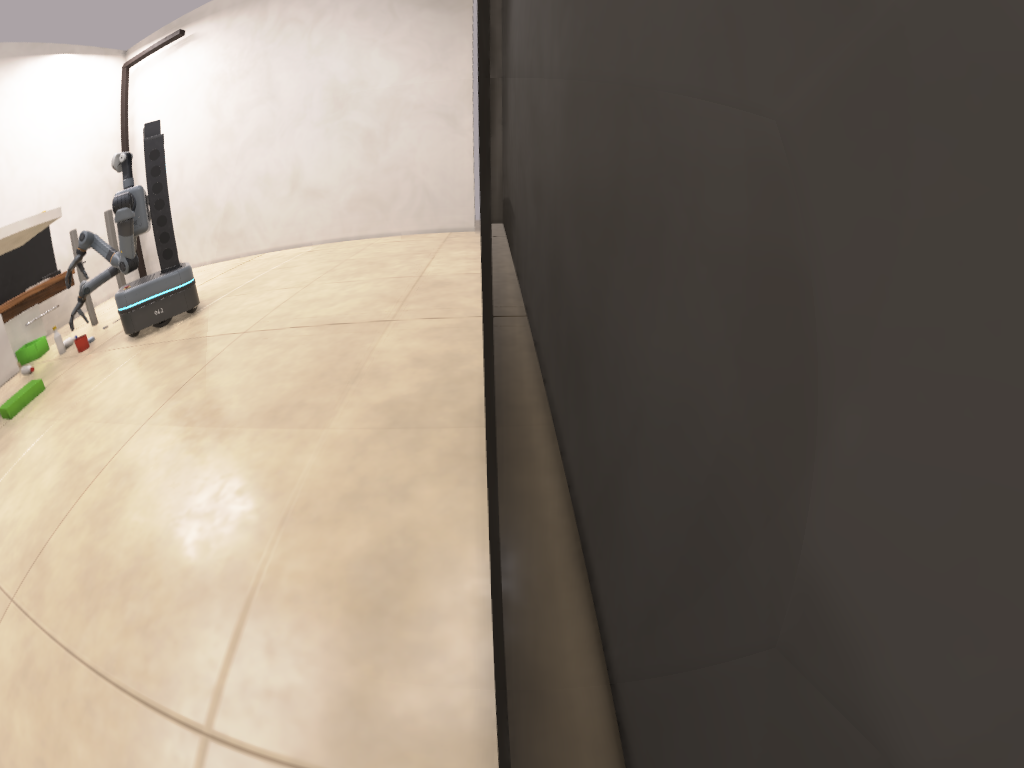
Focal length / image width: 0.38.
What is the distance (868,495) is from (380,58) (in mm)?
3648

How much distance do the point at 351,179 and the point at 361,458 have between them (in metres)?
3.023

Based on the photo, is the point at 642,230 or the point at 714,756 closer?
the point at 714,756

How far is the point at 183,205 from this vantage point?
262.4 cm

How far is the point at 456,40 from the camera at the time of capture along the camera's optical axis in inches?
88.17

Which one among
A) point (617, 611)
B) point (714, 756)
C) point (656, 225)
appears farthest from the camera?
point (617, 611)

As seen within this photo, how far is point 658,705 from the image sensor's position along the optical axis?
0.203m

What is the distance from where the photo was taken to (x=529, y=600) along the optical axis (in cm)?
42.2

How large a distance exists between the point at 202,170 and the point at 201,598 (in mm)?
4054

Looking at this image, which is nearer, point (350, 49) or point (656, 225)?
point (656, 225)

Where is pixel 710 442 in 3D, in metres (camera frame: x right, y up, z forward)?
(0.103, -0.030, 0.182)

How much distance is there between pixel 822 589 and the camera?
0.091 meters

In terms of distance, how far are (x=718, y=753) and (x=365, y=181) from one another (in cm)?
354.2

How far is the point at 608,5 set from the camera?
232 mm

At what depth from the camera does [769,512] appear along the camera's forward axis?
5.10 inches

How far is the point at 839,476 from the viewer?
93mm

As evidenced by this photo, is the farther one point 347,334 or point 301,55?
point 301,55

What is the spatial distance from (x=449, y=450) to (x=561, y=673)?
422 mm

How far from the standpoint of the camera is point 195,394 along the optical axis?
830 mm

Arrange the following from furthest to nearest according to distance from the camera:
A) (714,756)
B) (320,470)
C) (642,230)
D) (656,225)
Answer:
(320,470)
(642,230)
(656,225)
(714,756)

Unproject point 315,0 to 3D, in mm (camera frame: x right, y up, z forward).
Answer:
(-1683, 3286, 1853)

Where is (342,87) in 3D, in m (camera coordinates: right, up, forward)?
(-1.401, 2.451, 2.352)

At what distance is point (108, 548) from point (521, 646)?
72.5 centimetres
